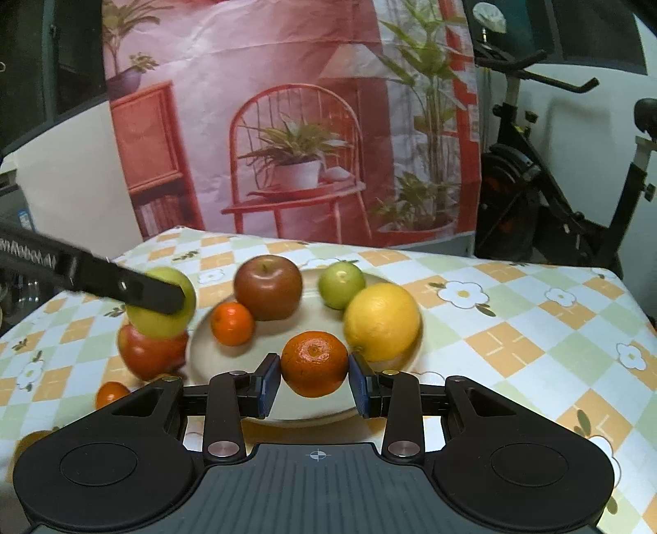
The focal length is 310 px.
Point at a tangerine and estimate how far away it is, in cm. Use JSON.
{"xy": [313, 363], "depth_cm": 13.0}
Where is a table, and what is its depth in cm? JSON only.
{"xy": [513, 328], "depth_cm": 23.7}
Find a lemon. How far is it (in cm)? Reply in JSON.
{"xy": [381, 323], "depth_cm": 20.4}
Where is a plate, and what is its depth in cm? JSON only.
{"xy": [205, 345], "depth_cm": 25.7}
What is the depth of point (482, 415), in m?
0.07
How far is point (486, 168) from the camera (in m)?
1.04
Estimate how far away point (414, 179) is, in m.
0.99
